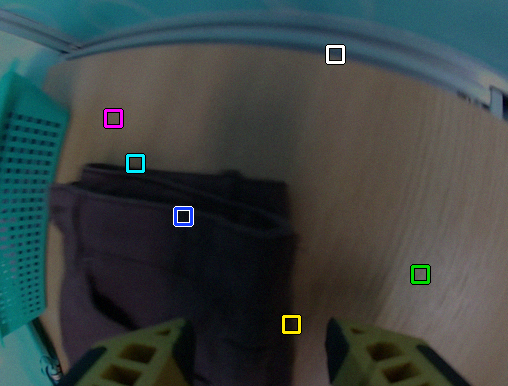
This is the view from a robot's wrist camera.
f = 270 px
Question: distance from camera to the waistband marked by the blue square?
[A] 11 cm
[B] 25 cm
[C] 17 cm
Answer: A

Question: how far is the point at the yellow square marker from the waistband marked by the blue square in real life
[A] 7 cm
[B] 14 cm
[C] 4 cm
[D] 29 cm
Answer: A

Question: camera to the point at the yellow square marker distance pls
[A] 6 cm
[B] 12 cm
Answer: B

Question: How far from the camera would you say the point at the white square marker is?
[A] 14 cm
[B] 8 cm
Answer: A

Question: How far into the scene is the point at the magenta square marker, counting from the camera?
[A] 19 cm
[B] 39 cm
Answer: A

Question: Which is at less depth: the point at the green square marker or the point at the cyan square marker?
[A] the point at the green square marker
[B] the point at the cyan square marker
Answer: A

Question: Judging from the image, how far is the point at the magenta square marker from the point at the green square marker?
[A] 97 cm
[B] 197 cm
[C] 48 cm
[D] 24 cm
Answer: D

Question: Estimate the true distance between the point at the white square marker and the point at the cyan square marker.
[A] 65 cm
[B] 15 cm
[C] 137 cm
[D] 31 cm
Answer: B

